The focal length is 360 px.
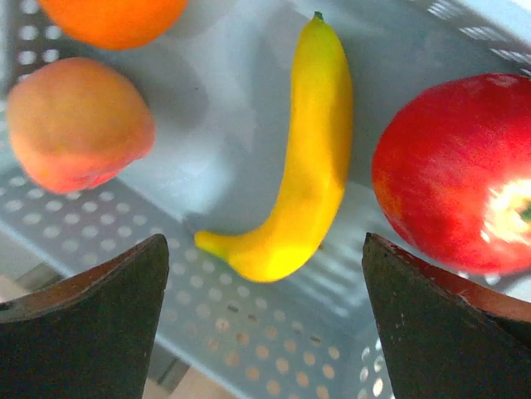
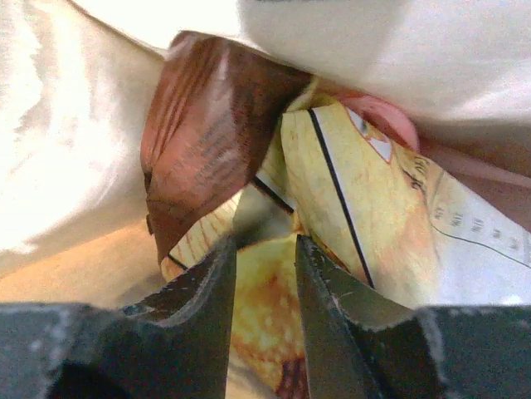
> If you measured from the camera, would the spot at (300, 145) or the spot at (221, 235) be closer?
The spot at (300, 145)
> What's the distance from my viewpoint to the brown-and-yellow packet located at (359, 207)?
0.110 m
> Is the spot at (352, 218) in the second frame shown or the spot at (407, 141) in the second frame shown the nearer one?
The spot at (352, 218) in the second frame shown
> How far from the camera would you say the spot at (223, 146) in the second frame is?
0.125 m
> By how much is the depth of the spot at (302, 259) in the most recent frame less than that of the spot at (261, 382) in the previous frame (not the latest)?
0.086 m
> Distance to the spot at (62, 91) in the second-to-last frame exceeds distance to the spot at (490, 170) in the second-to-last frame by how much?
0.068 m
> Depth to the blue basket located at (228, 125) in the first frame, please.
0.221 m
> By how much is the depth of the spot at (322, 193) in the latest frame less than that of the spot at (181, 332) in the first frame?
0.098 m
